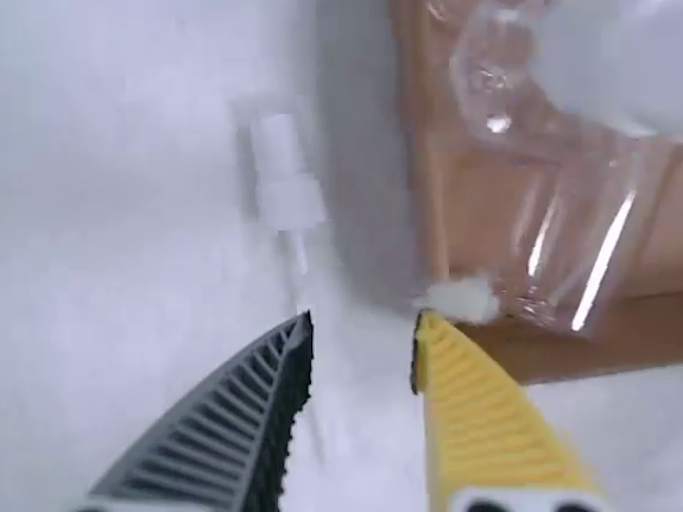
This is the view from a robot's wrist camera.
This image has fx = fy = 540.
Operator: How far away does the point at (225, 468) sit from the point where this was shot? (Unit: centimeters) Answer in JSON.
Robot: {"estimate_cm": 8.6}
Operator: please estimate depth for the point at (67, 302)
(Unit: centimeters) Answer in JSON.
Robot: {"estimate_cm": 20.6}
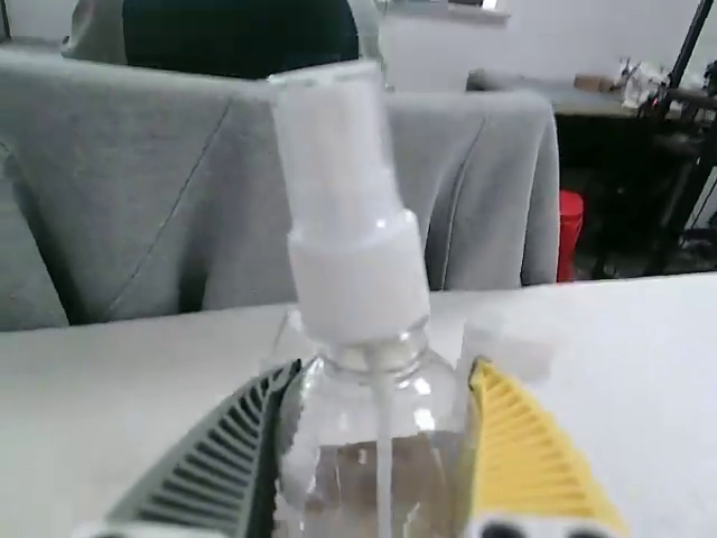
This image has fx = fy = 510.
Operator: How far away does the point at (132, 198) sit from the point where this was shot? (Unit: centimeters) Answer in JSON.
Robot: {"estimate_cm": 35.2}
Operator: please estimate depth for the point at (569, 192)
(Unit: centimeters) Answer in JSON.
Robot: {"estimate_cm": 141.0}
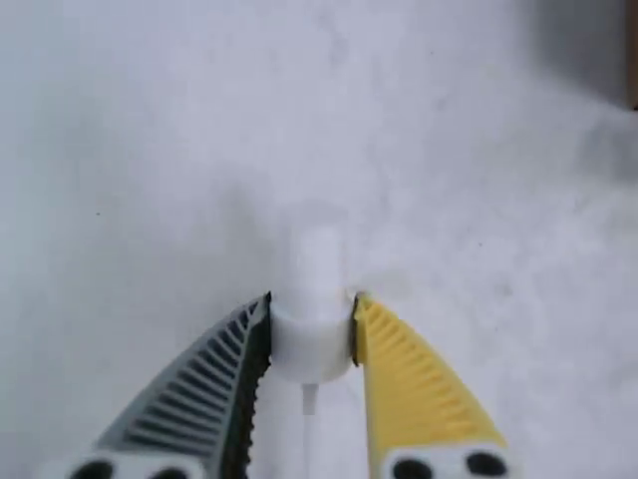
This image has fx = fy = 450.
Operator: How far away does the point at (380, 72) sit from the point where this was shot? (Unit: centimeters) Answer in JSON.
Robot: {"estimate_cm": 17.0}
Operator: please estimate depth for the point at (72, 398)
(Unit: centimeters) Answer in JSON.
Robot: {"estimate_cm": 17.3}
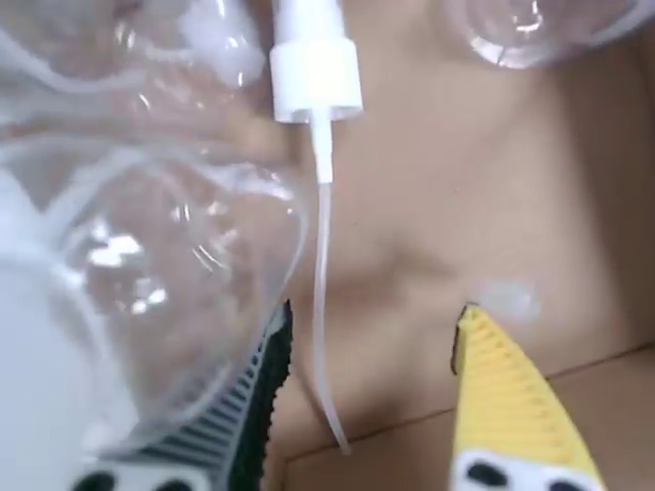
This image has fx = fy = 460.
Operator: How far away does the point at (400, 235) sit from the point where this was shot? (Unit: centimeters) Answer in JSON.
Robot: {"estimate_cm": 12.8}
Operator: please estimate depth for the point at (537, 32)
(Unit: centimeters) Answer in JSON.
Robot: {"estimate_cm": 11.6}
